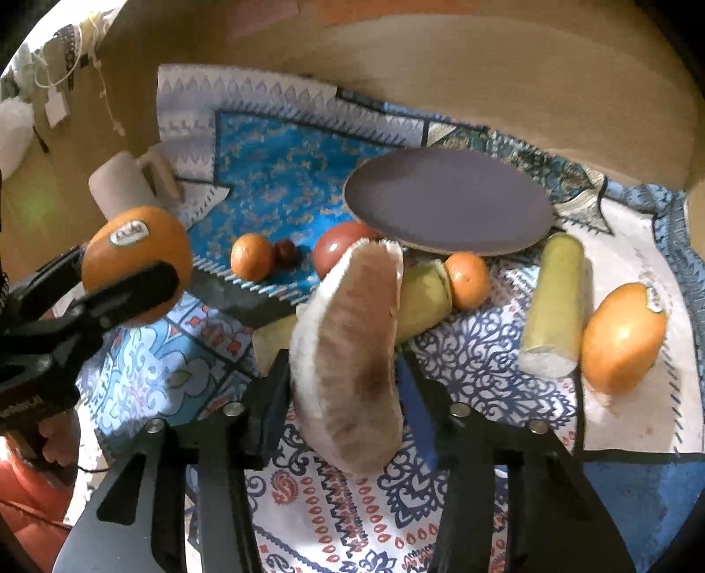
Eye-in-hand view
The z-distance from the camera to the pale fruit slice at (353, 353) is 4 inches.
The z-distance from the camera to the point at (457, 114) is 11 inches.
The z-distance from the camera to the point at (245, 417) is 3 inches.
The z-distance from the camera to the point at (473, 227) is 8 inches.
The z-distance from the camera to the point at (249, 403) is 3 inches.
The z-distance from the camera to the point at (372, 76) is 11 inches.
